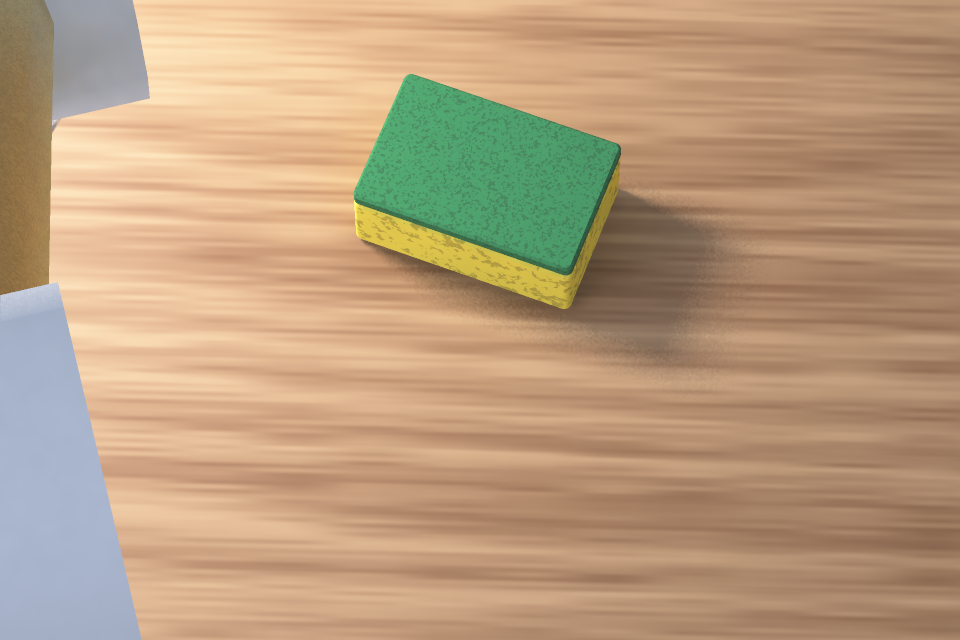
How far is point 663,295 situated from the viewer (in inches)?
57.72

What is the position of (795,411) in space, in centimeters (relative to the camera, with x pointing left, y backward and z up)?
(-11.9, -144.6, -3.4)

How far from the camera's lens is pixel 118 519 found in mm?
1428

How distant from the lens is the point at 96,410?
1.446 meters

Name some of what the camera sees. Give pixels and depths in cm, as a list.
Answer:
- sponge (487, 190): 144.4 cm

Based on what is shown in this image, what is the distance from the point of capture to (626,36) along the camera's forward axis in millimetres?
1513

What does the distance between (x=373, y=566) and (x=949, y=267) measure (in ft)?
0.822

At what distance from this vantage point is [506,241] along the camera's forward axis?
1435 mm

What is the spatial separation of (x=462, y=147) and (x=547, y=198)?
1.51 inches

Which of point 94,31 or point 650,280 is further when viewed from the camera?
point 650,280

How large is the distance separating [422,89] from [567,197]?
0.234 feet

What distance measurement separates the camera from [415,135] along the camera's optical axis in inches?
57.22

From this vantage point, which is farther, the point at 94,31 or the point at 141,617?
the point at 141,617

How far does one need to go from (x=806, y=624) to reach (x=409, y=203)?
0.215m

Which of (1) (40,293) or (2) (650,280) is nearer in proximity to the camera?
(1) (40,293)

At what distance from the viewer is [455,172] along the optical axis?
56.97 inches

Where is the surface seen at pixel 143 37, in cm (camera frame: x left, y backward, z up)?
(13.2, -151.3, 11.1)

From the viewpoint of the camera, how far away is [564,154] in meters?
1.450
